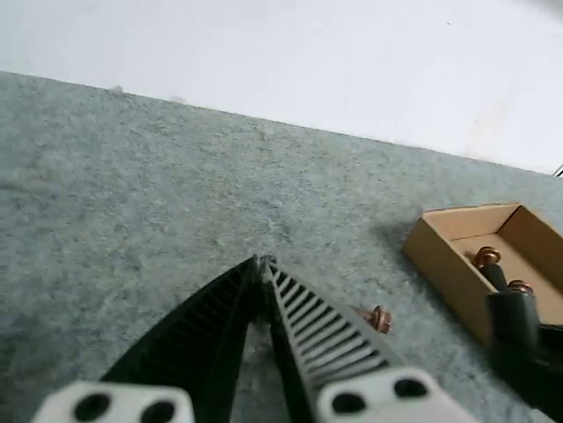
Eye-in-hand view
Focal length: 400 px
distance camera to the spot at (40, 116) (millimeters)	344
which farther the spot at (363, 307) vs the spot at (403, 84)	spot at (403, 84)
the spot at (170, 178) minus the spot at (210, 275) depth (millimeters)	66
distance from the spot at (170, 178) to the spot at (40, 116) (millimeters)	128
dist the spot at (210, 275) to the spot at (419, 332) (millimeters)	152
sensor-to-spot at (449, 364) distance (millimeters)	267
